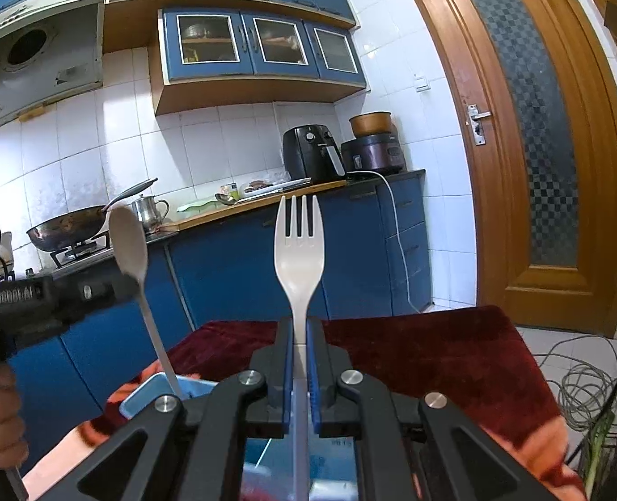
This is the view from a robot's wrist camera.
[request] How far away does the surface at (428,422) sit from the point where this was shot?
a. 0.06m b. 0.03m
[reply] a
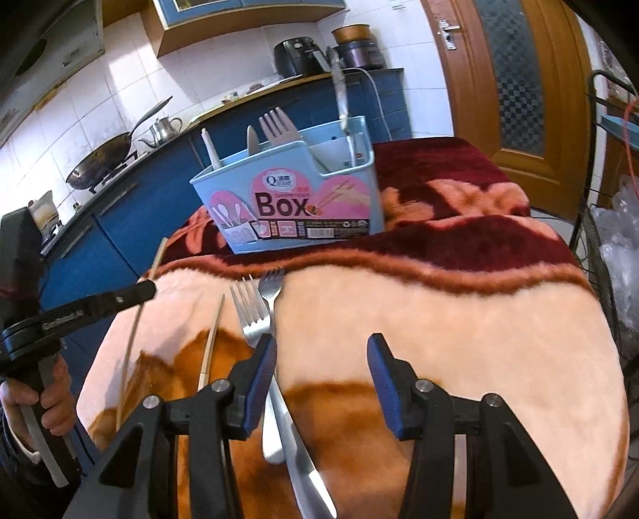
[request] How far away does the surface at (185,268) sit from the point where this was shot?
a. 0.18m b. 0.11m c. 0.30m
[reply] c
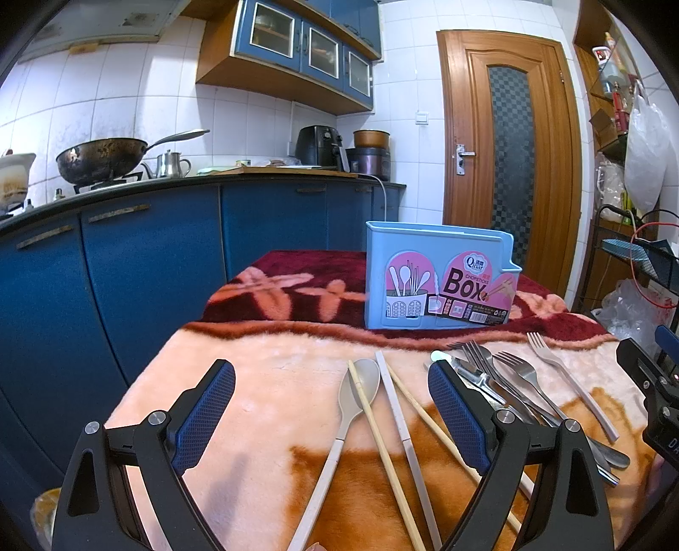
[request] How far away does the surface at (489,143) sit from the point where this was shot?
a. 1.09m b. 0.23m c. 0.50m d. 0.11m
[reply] a
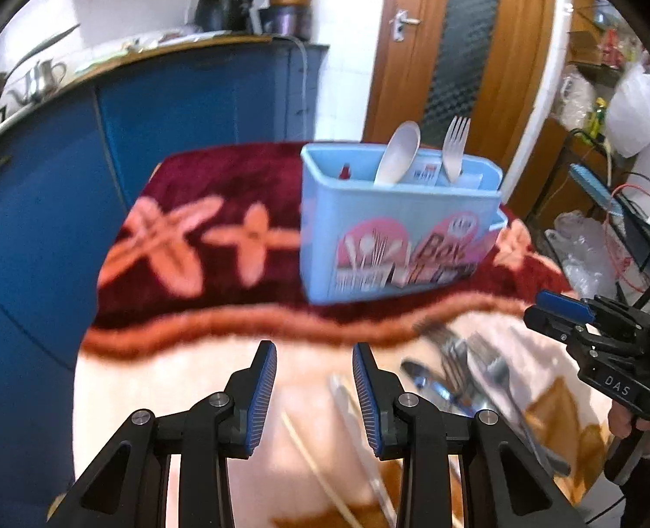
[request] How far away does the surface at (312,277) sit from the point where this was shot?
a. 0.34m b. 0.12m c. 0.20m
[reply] c
